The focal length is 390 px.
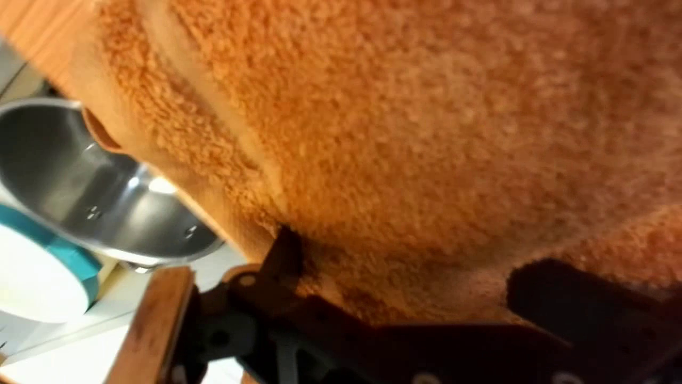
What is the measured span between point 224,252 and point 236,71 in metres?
0.15

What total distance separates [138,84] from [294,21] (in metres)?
0.06

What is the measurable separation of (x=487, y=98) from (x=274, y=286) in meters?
0.08

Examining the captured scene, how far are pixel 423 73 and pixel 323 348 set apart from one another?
70 mm

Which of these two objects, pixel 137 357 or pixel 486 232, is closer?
pixel 137 357

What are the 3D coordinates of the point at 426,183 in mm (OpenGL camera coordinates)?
(25, 3, -115)

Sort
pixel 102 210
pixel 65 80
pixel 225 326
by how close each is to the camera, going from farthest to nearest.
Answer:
pixel 102 210 > pixel 65 80 > pixel 225 326

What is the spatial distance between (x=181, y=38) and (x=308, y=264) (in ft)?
0.28

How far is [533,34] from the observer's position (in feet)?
0.30

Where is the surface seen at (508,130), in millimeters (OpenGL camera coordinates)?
(45, 16, -104)

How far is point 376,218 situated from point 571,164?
0.06 metres

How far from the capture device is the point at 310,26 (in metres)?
0.10

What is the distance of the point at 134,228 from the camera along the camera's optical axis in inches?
10.40

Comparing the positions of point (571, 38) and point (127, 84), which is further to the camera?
point (127, 84)

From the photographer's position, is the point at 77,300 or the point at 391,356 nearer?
the point at 391,356

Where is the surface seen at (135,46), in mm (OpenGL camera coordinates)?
(-61, 43, -116)

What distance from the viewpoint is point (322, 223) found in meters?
0.13

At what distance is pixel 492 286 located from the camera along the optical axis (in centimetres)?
13.2

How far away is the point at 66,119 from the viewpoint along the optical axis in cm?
23.5

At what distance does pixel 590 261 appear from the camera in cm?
11.9

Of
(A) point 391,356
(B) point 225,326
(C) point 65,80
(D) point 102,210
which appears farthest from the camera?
(D) point 102,210

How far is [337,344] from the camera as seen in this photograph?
0.08 metres

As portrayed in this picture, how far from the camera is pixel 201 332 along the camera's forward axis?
99 mm
